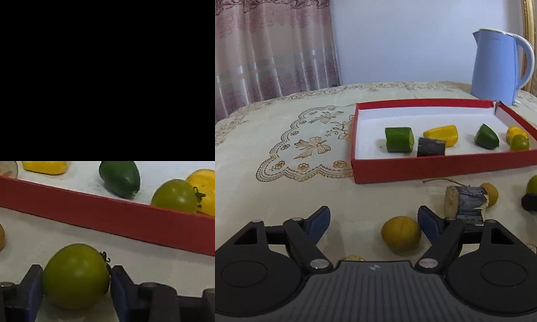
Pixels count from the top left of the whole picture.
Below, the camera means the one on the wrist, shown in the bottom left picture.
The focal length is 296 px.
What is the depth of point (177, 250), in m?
0.20
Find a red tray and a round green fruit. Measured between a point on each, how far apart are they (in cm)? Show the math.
Red tray: pixel (86, 213), depth ≈ 20.7 cm
Round green fruit: pixel (77, 281), depth ≈ 12.7 cm
Offset in the image plane ≈ 2.8 cm
Depth offset = 20.7 - 12.7 = 8.0 cm
Straight-line distance = sqrt(offset in the image plane^2 + depth offset^2) = sqrt(2.8^2 + 8.0^2) = 8.5 cm
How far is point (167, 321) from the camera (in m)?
0.07
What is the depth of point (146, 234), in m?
0.20
